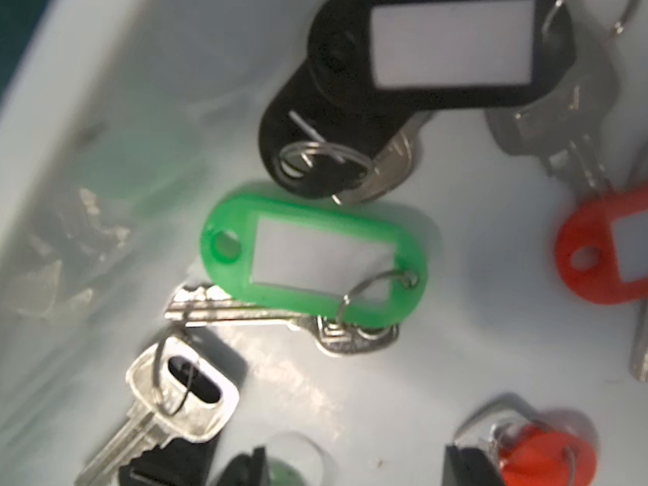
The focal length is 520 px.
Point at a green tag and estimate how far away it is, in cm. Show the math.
Location: (287, 254)
Opposite edges: (201, 237), (425, 284)
Apparent size = √((425 − 201)² + (284 − 237)²) = 229 px
Actual size ≈ 4.8 cm
Depth = focal length × actual size ÷ apparent size = 520 × 4.8 ÷ 229 = 10.9 cm
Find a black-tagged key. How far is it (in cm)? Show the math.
Location: (420, 40)
Opposite edges: (308, 46), (572, 27)
Apparent size = √((572 − 308)² + (46 − 27)²) = 265 px
Actual size ≈ 4.8 cm
Depth = focal length × actual size ÷ apparent size = 520 × 4.8 ÷ 265 = 9.4 cm
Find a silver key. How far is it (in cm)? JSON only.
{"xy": [170, 414], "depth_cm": 12.4}
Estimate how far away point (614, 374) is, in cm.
11.8
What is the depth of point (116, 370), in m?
0.12
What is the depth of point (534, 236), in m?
0.11
